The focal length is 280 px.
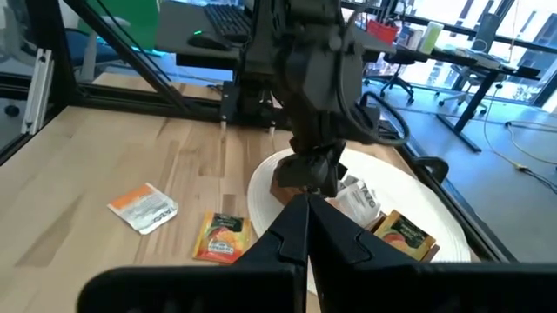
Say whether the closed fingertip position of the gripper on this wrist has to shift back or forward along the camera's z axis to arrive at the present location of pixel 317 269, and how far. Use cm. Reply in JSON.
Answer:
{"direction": "back", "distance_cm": 2.2}

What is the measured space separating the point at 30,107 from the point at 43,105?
0.059 feet

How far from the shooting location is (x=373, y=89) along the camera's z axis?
3477mm

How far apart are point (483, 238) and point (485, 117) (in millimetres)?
3640

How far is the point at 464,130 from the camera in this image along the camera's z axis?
3.084 m

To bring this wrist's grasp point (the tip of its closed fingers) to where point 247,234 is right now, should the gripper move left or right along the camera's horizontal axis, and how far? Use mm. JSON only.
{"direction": "left", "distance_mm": 62}

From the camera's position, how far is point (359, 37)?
100.6 cm

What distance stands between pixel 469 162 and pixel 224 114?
2.636m

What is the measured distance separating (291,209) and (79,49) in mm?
2149

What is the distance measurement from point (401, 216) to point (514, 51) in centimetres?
441.3

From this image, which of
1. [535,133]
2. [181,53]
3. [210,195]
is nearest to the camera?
[210,195]

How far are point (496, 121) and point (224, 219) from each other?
13.355 feet

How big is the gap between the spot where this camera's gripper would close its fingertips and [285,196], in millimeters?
335

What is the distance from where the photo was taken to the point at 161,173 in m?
0.455

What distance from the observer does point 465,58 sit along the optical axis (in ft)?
7.371

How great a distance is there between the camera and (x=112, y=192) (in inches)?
15.88

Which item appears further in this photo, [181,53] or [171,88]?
[181,53]

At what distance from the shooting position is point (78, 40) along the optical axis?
70.99 inches

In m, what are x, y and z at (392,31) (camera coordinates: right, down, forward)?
(0.828, -0.955, 2.139)

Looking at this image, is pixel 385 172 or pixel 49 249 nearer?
pixel 49 249

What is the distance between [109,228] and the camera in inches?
14.03

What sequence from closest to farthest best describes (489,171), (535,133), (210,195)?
(210,195) < (489,171) < (535,133)

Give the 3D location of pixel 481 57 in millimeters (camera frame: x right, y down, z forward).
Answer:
(1642, -826, 2328)

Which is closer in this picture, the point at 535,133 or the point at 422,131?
the point at 422,131

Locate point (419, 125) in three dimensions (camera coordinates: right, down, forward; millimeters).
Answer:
(1424, -332, 2974)

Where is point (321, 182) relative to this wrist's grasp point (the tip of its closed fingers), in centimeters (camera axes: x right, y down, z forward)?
(3.0, 0.9, 19.8)

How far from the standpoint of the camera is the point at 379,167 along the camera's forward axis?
60.5cm
